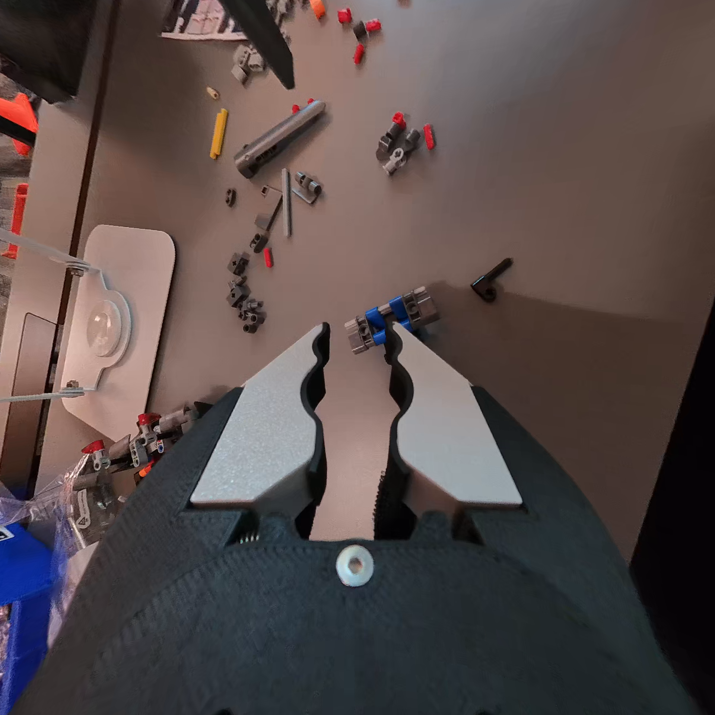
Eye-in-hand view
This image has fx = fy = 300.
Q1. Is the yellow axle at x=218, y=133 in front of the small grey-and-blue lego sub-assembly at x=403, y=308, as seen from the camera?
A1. no

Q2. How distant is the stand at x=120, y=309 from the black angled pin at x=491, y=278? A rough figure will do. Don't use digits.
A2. thirty-six centimetres

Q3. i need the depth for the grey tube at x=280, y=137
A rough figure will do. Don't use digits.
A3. twenty-four centimetres

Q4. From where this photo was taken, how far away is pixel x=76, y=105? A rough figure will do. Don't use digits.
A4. thirty-nine centimetres

